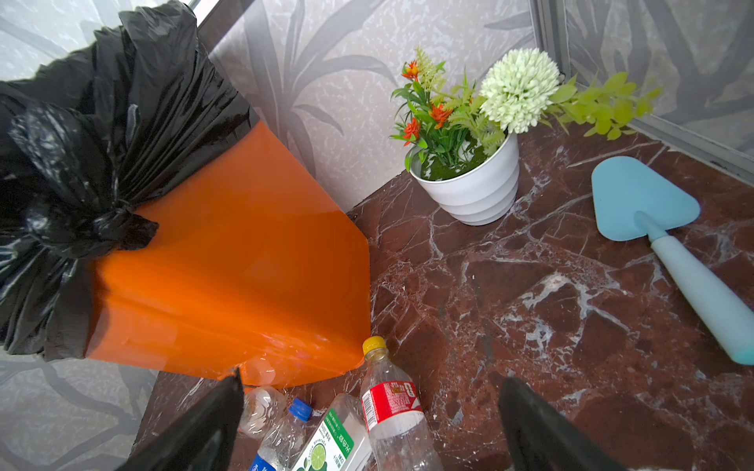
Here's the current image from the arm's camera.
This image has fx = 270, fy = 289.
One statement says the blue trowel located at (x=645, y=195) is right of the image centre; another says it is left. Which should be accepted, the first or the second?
the first
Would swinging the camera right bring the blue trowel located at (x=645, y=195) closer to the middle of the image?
yes
